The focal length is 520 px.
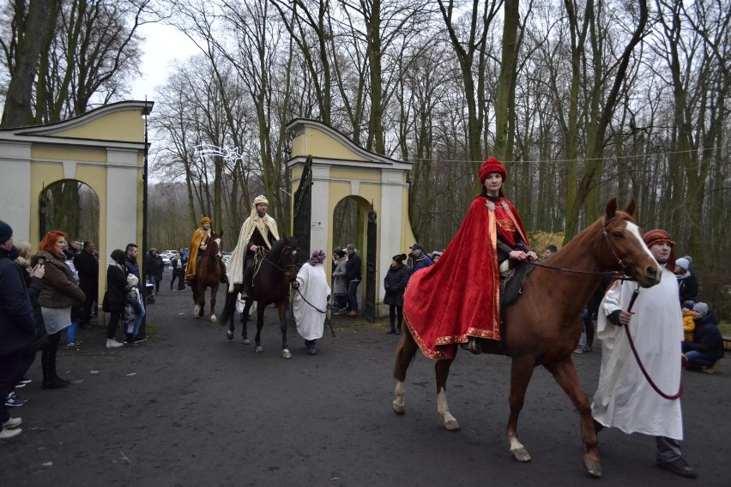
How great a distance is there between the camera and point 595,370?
27.9 ft

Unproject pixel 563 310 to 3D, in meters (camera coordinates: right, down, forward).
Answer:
(1.69, 0.57, 4.47)

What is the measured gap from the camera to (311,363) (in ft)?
28.8

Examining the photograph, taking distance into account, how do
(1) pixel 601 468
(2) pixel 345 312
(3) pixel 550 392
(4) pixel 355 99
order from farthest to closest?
(4) pixel 355 99 → (2) pixel 345 312 → (3) pixel 550 392 → (1) pixel 601 468

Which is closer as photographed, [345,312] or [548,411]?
[548,411]

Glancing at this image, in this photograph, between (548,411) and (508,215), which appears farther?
(548,411)

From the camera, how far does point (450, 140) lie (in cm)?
2930

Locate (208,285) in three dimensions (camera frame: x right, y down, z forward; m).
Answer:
(-4.04, 1.10, 13.54)

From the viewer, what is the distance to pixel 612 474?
14.3ft

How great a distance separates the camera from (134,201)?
11734mm

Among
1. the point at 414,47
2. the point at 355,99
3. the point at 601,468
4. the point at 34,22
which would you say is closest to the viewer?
the point at 601,468

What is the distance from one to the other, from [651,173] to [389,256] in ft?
67.1

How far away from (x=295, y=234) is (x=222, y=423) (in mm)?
7321

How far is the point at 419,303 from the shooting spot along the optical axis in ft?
18.6

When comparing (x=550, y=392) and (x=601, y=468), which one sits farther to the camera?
(x=550, y=392)

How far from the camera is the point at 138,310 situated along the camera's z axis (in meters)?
10.1

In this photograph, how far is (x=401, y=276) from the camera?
38.7ft

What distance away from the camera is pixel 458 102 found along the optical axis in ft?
87.7

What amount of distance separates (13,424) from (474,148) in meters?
12.2

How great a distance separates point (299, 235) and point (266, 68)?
47.9 ft

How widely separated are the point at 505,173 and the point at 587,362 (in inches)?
215

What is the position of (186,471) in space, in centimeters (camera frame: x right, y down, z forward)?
(-150, 191, 439)

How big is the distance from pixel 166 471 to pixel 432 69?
2186 cm
